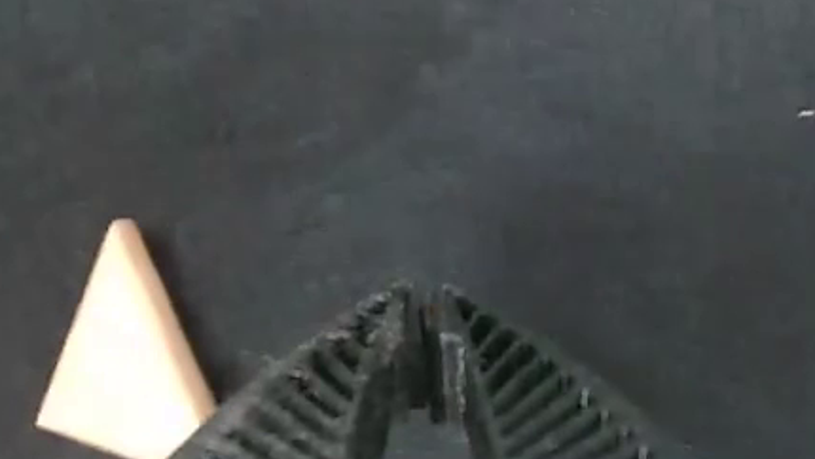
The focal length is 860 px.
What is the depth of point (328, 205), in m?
0.149
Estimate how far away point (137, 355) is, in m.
0.146
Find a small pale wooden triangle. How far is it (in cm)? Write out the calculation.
Pixel: (126, 355)
Opposite edges: (72, 319), (200, 367)
Size in pixels = √((200 − 72)² + (367 − 319)²) = 137 px
True size ≈ 2.3 cm
Distance from the camera = focal length × true size / size in pixels = 860 × 2.3 / 137 = 14.4 cm
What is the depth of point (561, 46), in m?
0.148
